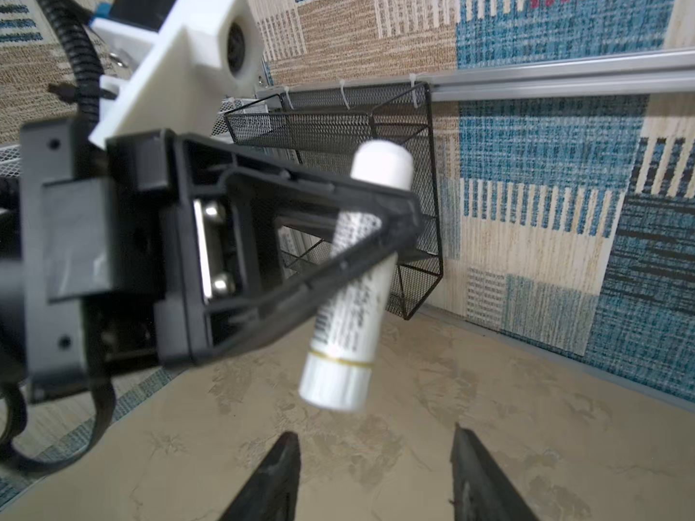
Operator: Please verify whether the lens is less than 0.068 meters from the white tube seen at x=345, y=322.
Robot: no
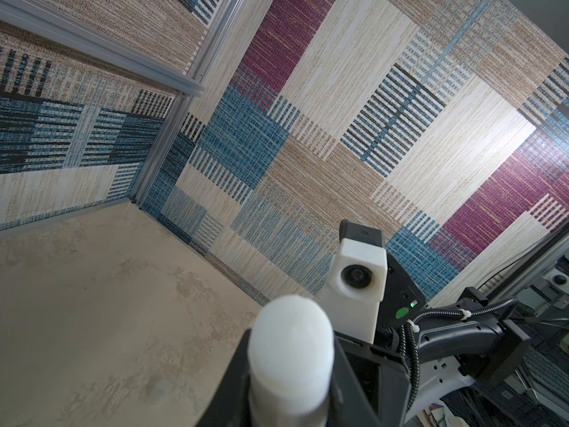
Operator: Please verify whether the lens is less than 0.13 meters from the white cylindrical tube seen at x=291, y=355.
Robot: yes
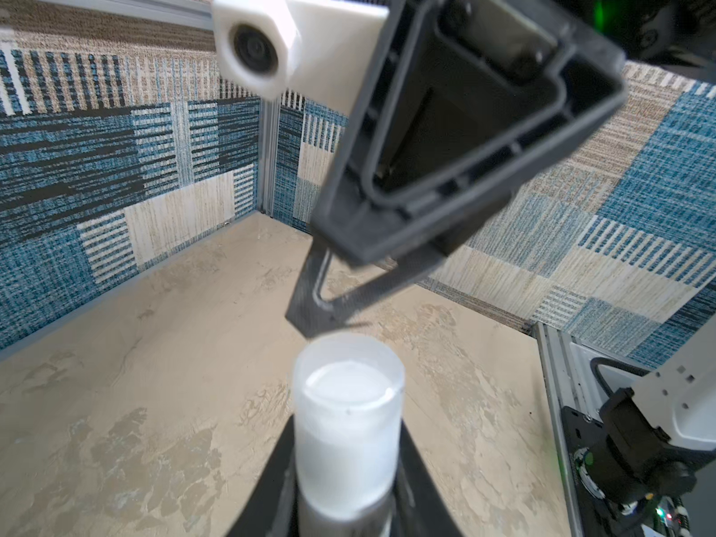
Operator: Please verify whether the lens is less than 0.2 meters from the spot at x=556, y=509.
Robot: no
